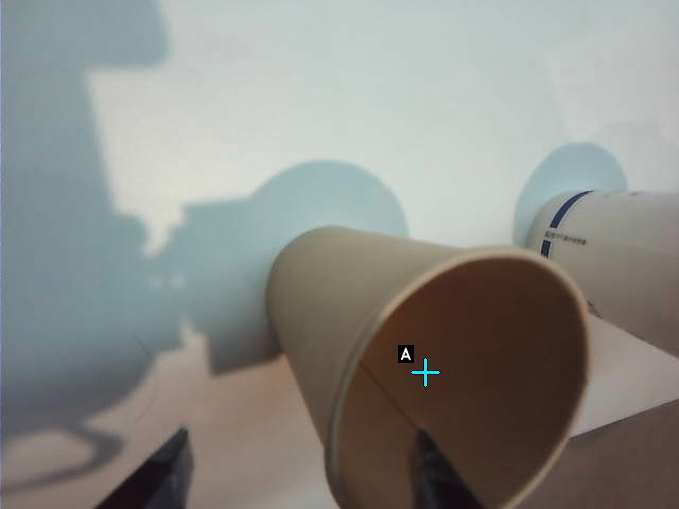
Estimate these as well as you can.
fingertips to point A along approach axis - 7 centimeters
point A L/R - right
